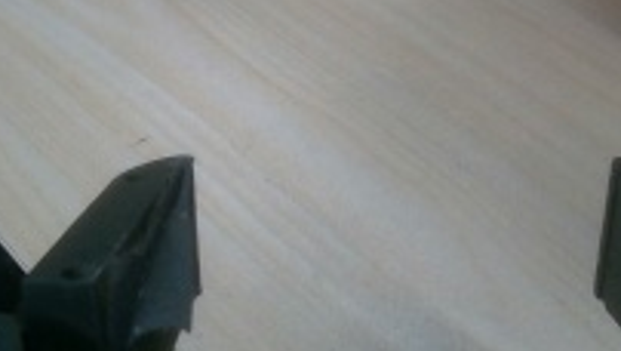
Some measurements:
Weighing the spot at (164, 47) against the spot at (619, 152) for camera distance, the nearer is the spot at (619, 152).
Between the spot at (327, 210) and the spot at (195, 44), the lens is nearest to the spot at (327, 210).
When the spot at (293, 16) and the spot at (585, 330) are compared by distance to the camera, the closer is the spot at (585, 330).
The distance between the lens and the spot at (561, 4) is nineteen centimetres.
